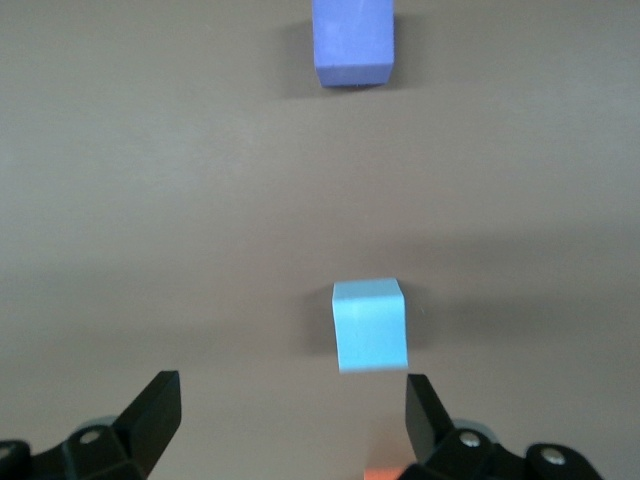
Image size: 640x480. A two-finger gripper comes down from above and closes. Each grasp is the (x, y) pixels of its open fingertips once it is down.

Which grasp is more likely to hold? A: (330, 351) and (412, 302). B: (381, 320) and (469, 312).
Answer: A

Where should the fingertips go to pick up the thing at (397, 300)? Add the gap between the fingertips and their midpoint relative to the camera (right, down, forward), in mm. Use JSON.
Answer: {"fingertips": [[325, 324], [412, 318]], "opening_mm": 78, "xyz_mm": [42, 72, 351]}

